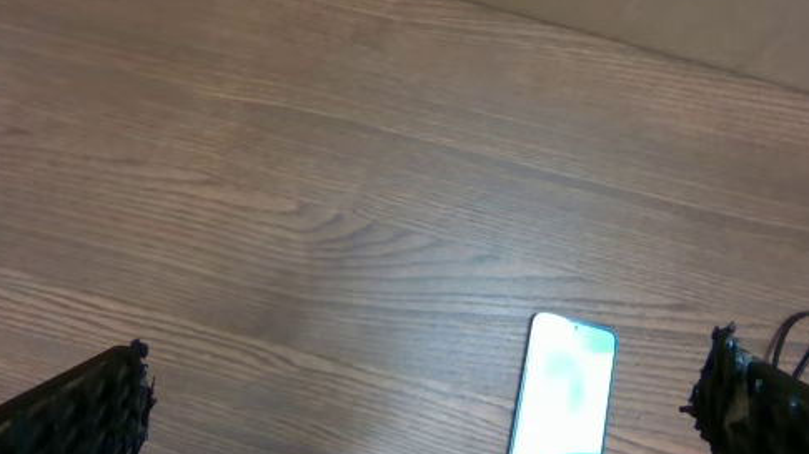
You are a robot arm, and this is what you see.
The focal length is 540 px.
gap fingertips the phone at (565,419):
40.9 centimeters
